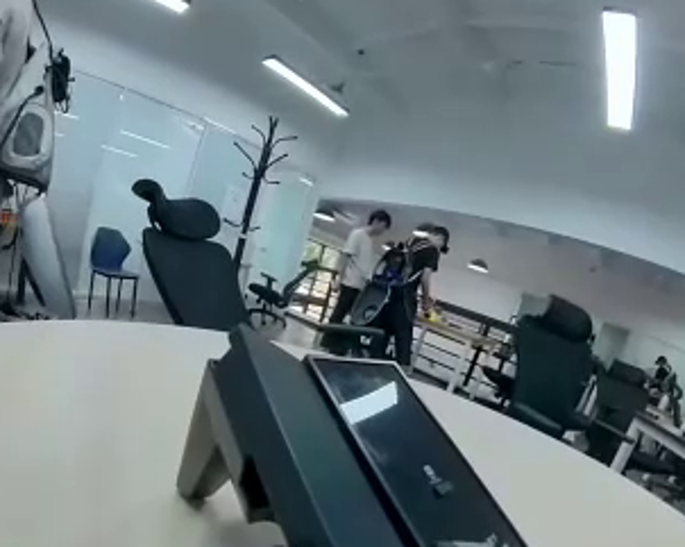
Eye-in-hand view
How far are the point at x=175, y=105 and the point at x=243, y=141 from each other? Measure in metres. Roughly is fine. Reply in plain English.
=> The Euclidean distance from the point at x=175, y=105 to the point at x=243, y=141 measures 1.0 metres.
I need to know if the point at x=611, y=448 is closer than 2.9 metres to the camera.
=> Yes
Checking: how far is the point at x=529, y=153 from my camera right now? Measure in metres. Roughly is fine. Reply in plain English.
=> In this image, the depth of the point at x=529, y=153 is roughly 4.0 metres.
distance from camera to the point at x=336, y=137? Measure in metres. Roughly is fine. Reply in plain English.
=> The distance from the camera to the point at x=336, y=137 is 5.9 metres.
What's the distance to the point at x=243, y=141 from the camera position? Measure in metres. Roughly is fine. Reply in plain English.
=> The point at x=243, y=141 sits 4.8 metres from the camera.
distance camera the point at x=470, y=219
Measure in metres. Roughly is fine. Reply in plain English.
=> The z-distance from the camera to the point at x=470, y=219 is 4.5 metres.
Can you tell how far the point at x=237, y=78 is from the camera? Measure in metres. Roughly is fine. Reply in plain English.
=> The distance from the camera to the point at x=237, y=78 comes out to 4.5 metres.
